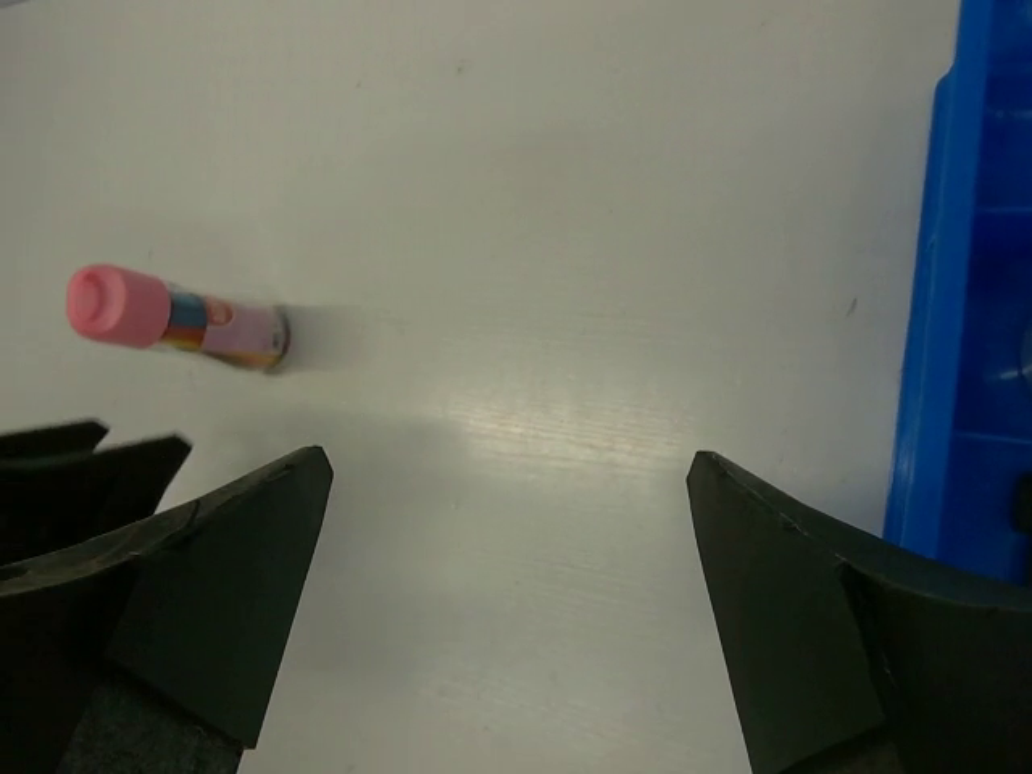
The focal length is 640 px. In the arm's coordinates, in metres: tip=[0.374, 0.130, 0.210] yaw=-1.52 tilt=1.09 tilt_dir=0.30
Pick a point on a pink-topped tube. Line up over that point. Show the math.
Pink-topped tube: at (123, 307)
Spot straight below the gripper: (682, 476)
Offset right in the picture ~ -0.257 m
Offset up in the picture ~ 0.085 m
Picture right, in the arm's axes = (cos(yaw), sin(yaw)) = (cos(-1.52), sin(-1.52)) = (0.051, -0.999)
Picture up, in the arm's axes = (-sin(yaw), cos(yaw)) = (0.999, 0.051)
Move = offset right * picture right + offset up * picture up = -0.257 * (0.051, -0.999) + 0.085 * (0.999, 0.051) = (0.072, 0.261) m
Target = tip + move = (0.374, 0.130) + (0.072, 0.261) = (0.446, 0.391) m
Length of the move = sqrt(0.072**2 + 0.261**2) = 0.271 m
Lined up before the move (within 0.02 m)? 0.271 >= 0.02, so no
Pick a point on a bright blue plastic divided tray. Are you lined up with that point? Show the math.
Bright blue plastic divided tray: at (969, 476)
Spot straight below the gripper: (682, 476)
Offset right in the picture ~ 0.123 m
Offset up in the picture ~ -0.001 m
Picture right, in the arm's axes = (cos(yaw), sin(yaw)) = (cos(-1.52), sin(-1.52)) = (0.051, -0.999)
Picture up, in the arm's axes = (-sin(yaw), cos(yaw)) = (0.999, 0.051)
Move = offset right * picture right + offset up * picture up = 0.123 * (0.051, -0.999) + (-0.001) * (0.999, 0.051) = (0.005, -0.123) m
Target = tip + move = (0.374, 0.130) + (0.005, -0.123) = (0.379, 0.007) m
Length of the move = sqrt(0.005**2 + (-0.123)**2) = 0.123 m
Lined up (within 0.02 m)? 0.123 >= 0.02, so no
